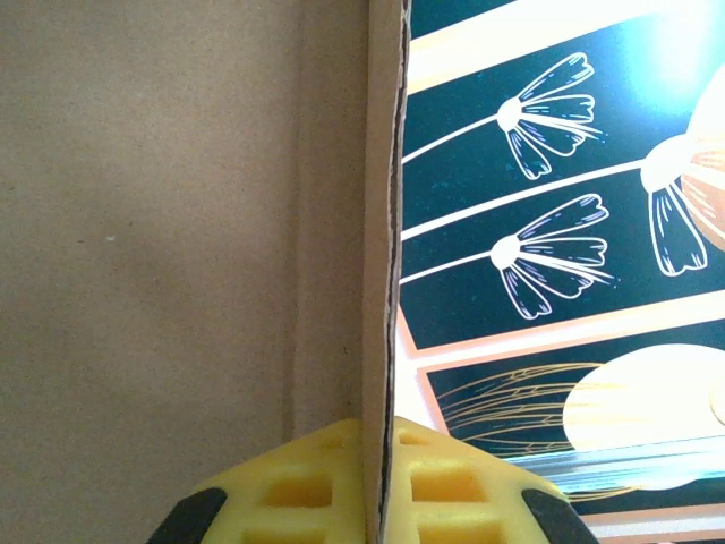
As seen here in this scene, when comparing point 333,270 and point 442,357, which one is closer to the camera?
point 333,270

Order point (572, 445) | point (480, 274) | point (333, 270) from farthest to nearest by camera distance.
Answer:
point (572, 445)
point (480, 274)
point (333, 270)

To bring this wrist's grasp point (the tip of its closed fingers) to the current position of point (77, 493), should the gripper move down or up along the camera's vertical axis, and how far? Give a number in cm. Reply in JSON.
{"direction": "down", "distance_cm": 2.6}

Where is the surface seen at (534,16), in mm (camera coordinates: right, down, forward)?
(144, -218, 371)

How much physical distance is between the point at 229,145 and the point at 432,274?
0.423 m

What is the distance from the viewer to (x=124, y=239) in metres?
0.117

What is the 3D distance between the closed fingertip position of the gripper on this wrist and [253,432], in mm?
37

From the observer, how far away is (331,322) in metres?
0.110

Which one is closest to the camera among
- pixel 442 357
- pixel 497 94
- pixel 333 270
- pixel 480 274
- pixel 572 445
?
pixel 333 270

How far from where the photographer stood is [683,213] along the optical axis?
45.1cm

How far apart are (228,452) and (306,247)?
2.25 inches

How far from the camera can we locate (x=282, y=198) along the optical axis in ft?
0.371

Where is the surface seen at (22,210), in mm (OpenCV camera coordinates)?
(-94, -18, 122)

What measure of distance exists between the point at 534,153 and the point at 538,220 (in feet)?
0.241

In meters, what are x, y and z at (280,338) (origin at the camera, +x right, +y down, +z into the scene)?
(-0.021, 0.016, 0.113)

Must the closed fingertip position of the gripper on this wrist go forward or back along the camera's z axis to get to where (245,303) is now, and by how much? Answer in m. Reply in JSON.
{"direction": "forward", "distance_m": 0.021}

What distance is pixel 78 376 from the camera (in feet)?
0.392

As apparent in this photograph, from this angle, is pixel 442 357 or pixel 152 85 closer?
pixel 152 85

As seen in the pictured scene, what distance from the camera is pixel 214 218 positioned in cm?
11.5

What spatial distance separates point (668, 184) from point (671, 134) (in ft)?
0.167

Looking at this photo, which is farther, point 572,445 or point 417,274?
point 572,445

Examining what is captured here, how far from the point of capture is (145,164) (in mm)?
118

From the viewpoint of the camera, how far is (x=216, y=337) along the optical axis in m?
0.116

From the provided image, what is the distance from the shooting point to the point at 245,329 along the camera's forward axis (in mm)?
115

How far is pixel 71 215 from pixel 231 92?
5.4 centimetres

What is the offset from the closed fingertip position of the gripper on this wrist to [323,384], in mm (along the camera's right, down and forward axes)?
(-12, -8, 16)

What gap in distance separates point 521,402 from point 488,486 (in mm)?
613
